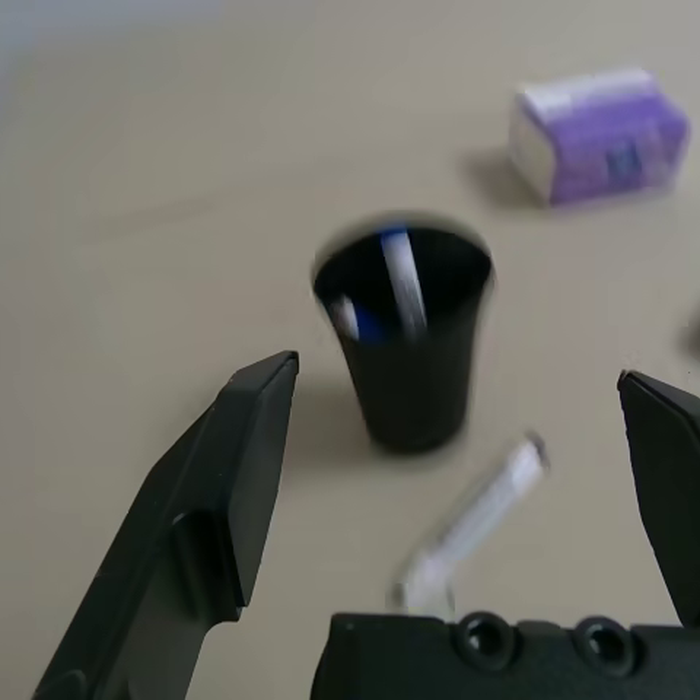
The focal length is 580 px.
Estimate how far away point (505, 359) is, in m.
0.393
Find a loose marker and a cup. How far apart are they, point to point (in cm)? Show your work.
Loose marker: at (473, 518), depth: about 31.7 cm
Cup: at (409, 343), depth: about 24.7 cm
Difference across the image: about 10.2 cm
Depth difference = 31.7 - 24.7 = 7.0 cm
Straight-line distance = sqrt(difference across the image^2 + depth difference^2) = sqrt(10.2^2 + 7.0^2) = 12.4 cm
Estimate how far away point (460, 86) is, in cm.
68.1
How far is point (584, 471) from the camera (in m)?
0.332
